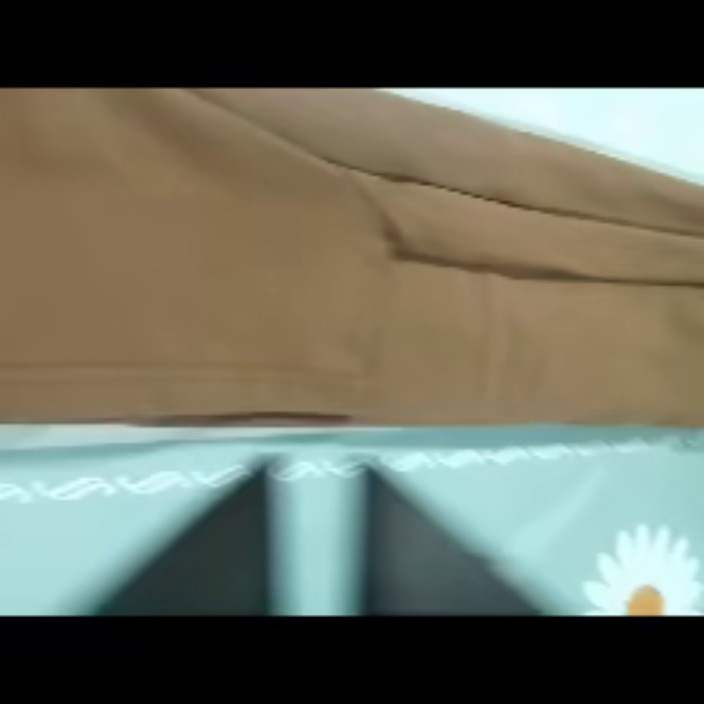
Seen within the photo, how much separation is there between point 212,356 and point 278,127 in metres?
0.12

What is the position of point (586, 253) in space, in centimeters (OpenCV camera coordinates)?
(15.5, -6.7, 45.4)

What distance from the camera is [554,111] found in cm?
44.5

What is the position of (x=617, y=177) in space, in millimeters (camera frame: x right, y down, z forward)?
(180, -116, 468)

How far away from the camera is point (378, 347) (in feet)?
1.28

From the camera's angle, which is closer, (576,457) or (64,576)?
(64,576)

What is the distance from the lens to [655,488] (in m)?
0.49

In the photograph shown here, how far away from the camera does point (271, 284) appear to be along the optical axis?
14.25 inches

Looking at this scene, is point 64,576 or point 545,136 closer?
point 64,576

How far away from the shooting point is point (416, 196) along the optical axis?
0.40 metres

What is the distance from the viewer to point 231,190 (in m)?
0.35

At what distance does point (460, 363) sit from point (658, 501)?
184 mm

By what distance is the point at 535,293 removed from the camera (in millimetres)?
440

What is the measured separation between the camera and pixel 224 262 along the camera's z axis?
35.2 centimetres

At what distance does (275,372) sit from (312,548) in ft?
0.29

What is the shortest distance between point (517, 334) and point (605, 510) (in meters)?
0.13

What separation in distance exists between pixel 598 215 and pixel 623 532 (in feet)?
0.65

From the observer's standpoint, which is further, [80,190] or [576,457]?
[576,457]

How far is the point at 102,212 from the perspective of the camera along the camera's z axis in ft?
1.07

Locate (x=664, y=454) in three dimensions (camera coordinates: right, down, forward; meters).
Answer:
(0.218, 0.058, 0.490)

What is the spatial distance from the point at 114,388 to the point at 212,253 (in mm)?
76
